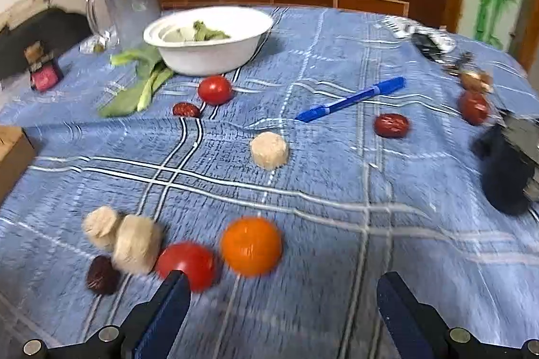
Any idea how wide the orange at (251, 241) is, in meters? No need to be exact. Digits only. 0.03
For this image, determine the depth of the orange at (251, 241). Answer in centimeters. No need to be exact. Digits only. 15
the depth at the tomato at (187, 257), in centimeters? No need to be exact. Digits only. 14
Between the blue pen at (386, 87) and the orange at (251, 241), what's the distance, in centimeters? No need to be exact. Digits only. 22
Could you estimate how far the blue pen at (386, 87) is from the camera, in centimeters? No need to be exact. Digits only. 27
